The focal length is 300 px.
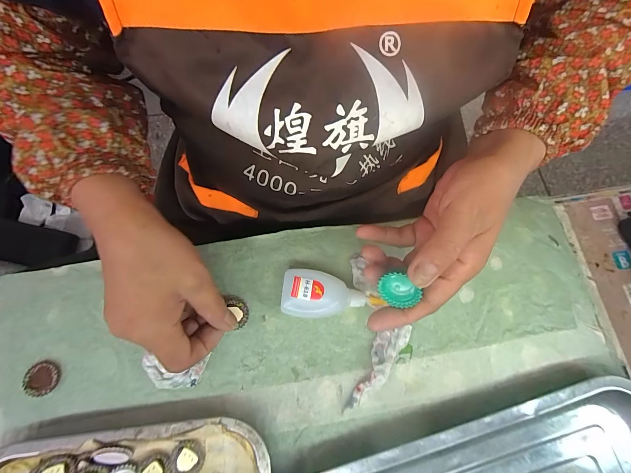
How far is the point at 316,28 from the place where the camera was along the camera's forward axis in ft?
0.62

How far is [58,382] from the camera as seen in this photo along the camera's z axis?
27.7 centimetres

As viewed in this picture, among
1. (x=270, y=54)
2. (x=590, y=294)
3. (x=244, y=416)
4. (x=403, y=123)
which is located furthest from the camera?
(x=590, y=294)

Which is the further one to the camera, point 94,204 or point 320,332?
point 320,332

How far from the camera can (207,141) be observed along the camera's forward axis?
0.32 metres

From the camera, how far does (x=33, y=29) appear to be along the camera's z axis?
0.23 meters

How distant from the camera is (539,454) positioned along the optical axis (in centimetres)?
26.9

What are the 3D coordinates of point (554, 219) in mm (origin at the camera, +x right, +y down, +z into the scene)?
(264, -19, 336)

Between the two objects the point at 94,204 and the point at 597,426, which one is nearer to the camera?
the point at 94,204

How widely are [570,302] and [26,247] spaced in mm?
837

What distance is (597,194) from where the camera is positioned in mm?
357

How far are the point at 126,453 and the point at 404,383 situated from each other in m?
0.25

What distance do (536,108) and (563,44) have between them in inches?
2.66

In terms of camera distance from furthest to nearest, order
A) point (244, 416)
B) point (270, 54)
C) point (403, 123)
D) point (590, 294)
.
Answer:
point (590, 294)
point (244, 416)
point (403, 123)
point (270, 54)

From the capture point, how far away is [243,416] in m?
0.28

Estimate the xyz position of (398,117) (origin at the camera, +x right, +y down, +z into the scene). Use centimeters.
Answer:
(6.1, -8.7, 22.2)

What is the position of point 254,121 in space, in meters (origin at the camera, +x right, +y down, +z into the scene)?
(-0.043, -0.081, 0.214)

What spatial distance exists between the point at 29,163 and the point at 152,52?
133mm

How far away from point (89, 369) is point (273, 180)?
24.7 cm

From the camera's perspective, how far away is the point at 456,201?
0.708ft

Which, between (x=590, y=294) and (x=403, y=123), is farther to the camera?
(x=590, y=294)

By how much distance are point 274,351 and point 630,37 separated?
0.41m

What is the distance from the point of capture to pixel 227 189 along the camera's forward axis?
1.180 feet
